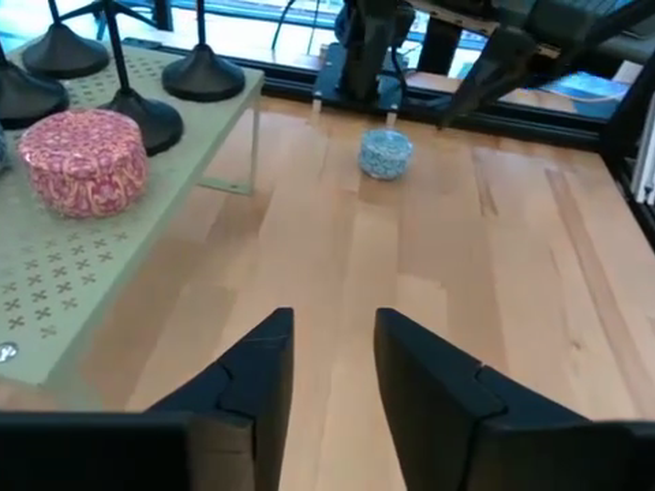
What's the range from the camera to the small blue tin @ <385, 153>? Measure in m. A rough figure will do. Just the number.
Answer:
0.51
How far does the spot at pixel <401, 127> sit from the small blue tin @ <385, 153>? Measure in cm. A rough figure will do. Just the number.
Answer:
14
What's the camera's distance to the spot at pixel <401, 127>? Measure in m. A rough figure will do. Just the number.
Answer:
0.63
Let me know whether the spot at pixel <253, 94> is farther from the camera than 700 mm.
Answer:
no
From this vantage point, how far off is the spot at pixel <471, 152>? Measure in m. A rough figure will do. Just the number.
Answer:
0.61
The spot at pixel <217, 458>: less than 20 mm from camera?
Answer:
no
